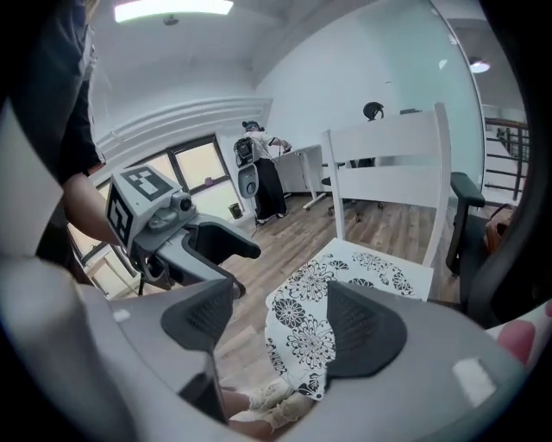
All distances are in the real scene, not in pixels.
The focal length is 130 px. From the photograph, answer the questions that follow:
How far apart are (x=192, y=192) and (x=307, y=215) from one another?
211.1cm

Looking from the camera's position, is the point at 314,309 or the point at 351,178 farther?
the point at 351,178

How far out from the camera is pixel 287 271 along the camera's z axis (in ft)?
3.467

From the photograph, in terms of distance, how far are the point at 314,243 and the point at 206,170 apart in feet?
7.819

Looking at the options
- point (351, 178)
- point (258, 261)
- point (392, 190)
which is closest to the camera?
point (392, 190)

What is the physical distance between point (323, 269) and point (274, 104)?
112.13 inches

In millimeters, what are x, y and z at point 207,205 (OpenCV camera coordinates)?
(-1418, -249, 2328)

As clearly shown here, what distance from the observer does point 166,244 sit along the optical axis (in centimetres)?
11.2

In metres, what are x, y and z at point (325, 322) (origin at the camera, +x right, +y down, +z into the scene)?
(0.115, 0.266, 0.268)

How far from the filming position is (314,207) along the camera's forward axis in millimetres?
2052

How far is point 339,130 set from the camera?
0.350 meters

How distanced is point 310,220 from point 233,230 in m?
1.601

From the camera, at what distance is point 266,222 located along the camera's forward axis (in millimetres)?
2119

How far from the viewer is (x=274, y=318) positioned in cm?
29.9

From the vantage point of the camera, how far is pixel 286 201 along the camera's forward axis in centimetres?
277.3

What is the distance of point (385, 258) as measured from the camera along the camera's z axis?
0.354 metres

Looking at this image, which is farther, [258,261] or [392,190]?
[258,261]

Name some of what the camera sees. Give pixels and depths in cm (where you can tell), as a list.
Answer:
- cushion (312, 321): 28.1 cm
- person (263, 177)
